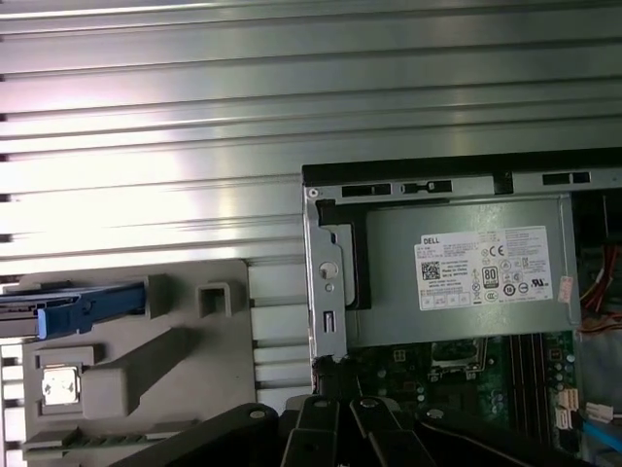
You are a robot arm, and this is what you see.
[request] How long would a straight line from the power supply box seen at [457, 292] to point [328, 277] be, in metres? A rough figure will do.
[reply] 0.08 meters.
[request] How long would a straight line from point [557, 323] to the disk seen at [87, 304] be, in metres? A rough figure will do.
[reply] 0.28 meters.
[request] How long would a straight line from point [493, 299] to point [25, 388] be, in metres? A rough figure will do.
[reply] 0.41 meters.
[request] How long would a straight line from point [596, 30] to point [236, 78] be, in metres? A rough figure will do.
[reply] 0.37 meters.
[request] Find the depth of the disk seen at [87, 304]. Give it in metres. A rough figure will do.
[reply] 0.24 meters.
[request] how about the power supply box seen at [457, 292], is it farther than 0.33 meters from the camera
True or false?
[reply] False.
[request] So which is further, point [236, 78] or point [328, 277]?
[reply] Point [236, 78].
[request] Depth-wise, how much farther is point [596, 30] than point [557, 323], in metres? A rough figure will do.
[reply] 0.17 meters.
